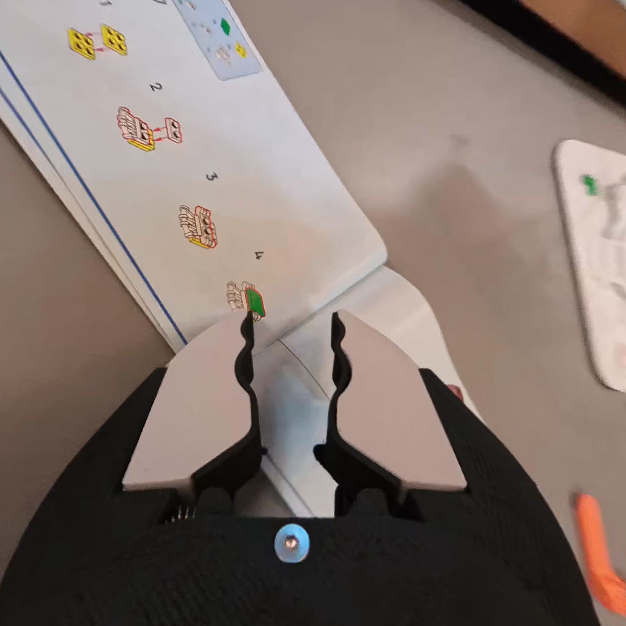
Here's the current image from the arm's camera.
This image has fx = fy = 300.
Q: Please report the distance between the lens and the grey table @ (422, 108). Answer in inches. Answer in a sentence.
A: The grey table @ (422, 108) is at a depth of 9.2 inches.
Q: Need depth of the spot at (136, 488) from the camera. Answer in inches. Answer in a sentence.
A: The spot at (136, 488) sits 2.3 inches from the camera.
Q: How far away does the spot at (3, 359) sit from the point where this was shot, in inches? Answer in a sentence.
A: From where the picture was taken, the spot at (3, 359) is about 4.2 inches away.
Q: Is it the open instruction booklet @ (175, 135) or the spot at (140, 354) that's farther from the camera? Answer in a sentence.
A: In this photo, of the open instruction booklet @ (175, 135) and the spot at (140, 354), the more distant one is the open instruction booklet @ (175, 135).
Q: Which is closest to the camera between the spot at (292, 402) and the spot at (200, 605)? Answer in a sentence.
A: The spot at (292, 402) and the spot at (200, 605) differ in depth, and the closer of them is the spot at (200, 605).
Q: Give me the range from the camera to the spot at (134, 265). Answer in inches. Answer in a sentence.
A: The depth at the spot at (134, 265) is 5.2 inches.
